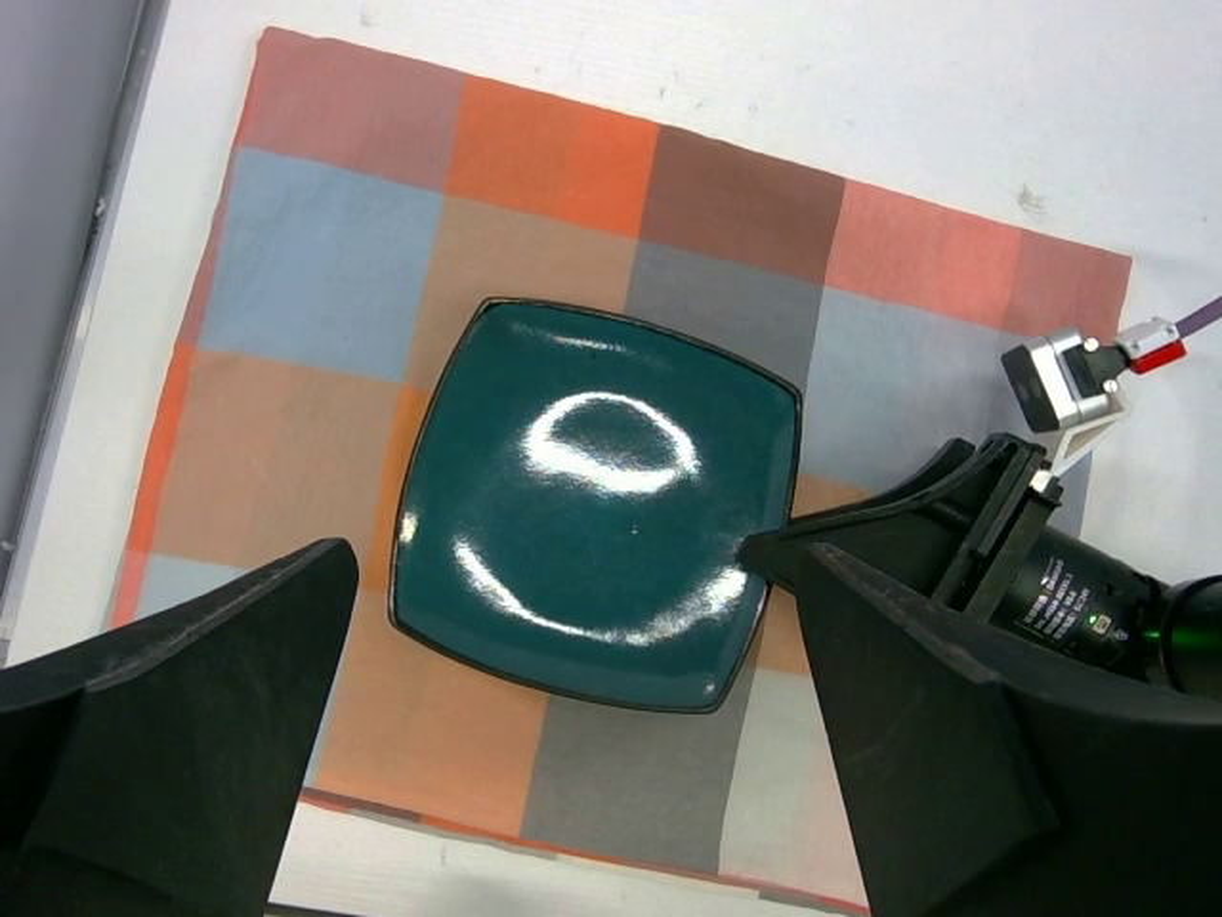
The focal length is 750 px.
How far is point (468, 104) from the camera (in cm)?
38.9
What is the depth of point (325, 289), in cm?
37.6
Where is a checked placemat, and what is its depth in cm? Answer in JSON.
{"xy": [346, 251], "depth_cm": 37.8}
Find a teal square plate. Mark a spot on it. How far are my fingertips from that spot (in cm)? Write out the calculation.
Where the fingertips would meet: at (575, 555), depth ≈ 14.9 cm
Teal square plate: at (594, 497), depth ≈ 36.4 cm
Ahead = object depth - fingertip depth = 36.4 - 14.9 = 21.5 cm
Right of the fingertips ≈ 0.2 cm
Down from the fingertips ≈ -0.4 cm
Distance = sqrt(ahead^2 + right^2 + down^2) = sqrt(21.5^2 + 0.2^2 + (-0.4)^2) = 21.5 cm
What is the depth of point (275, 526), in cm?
36.6
